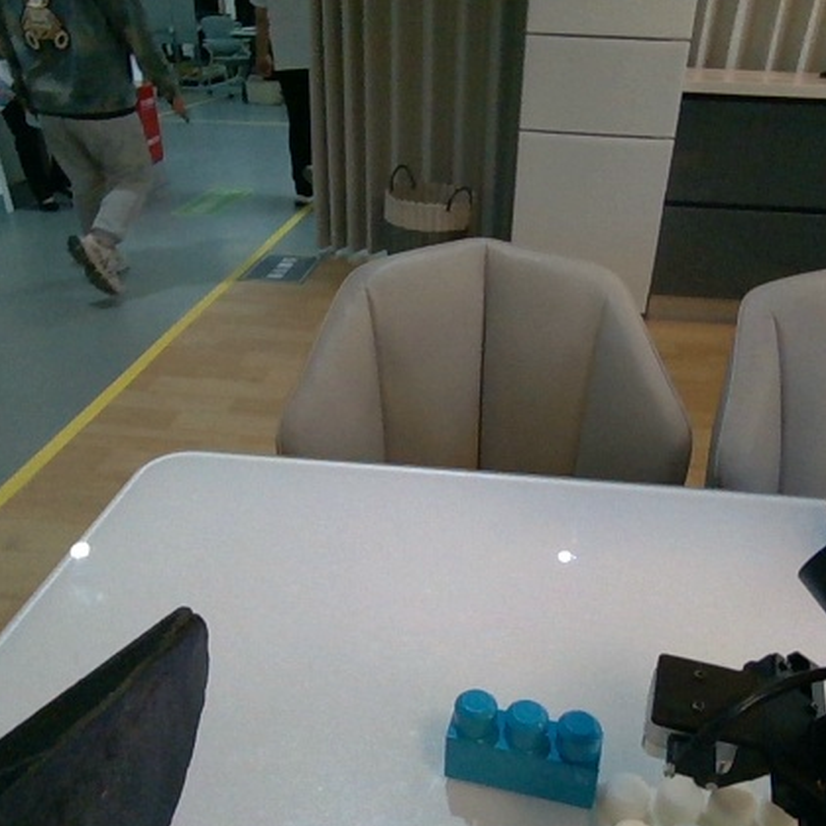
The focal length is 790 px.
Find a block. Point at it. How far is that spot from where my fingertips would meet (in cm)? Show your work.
Where the fingertips would meet: pixel (521, 641), depth ~ 10.2 cm
Block: pixel (514, 750), depth ~ 47.1 cm
Ahead = object depth - fingertip depth = 47.1 - 10.2 = 36.9 cm
Right of the fingertips ~ 2.8 cm
Down from the fingertips ~ 14.3 cm
Distance = sqrt(ahead**2 + right**2 + down**2) = sqrt(36.9**2 + 2.8**2 + 14.3**2) = 39.7 cm
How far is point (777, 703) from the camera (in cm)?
36.1
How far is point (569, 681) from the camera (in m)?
0.58
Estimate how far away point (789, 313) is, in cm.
89.3
